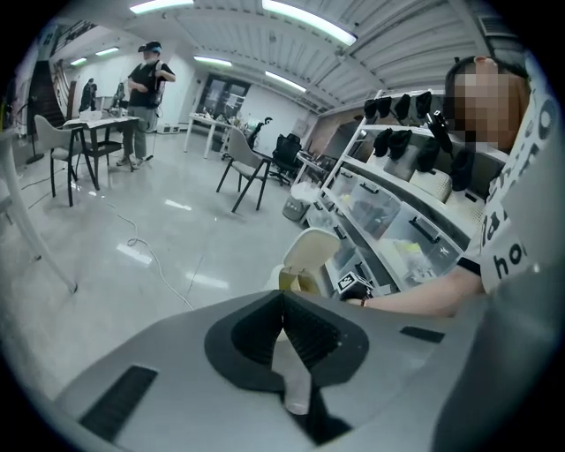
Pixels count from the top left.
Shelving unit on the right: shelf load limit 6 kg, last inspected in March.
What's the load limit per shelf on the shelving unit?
6 kg
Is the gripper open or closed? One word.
Closed
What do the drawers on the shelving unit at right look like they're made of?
They look like clear plastic.
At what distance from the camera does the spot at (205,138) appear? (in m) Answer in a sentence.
That's 4.09 m.
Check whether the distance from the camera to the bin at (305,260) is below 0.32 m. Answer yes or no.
No
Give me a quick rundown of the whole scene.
It's a bright indoor workspace with a shiny pale floor, chairs, white tables and strip lights on the ceiling. A person in a patterned white top is close by on the right next to a shelving unit with clear drawers and dark items on top. Another person in dark clothing and headgear stands further back on the left.
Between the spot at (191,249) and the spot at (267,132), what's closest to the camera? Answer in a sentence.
The spot at (191,249) sits closer.
